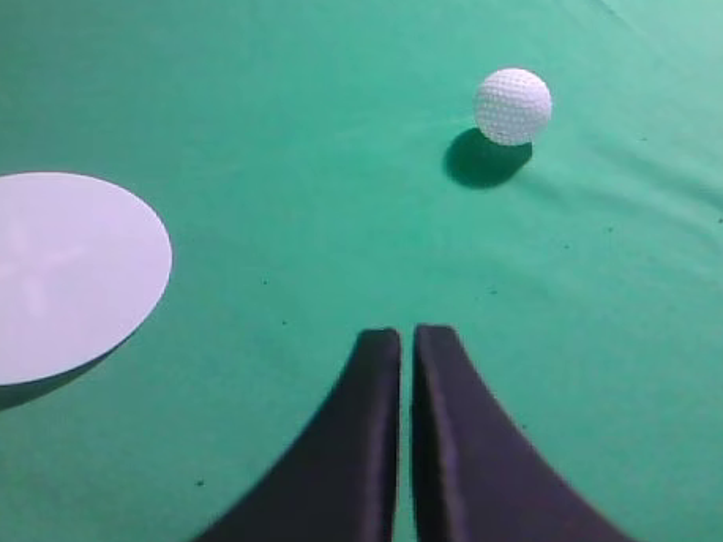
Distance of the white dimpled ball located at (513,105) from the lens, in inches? 15.0 inches.
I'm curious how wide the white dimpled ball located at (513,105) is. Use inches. 1.5 inches.
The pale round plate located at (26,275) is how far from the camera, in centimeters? 33.3 centimeters.
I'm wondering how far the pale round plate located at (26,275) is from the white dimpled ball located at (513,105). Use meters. 0.234 meters.
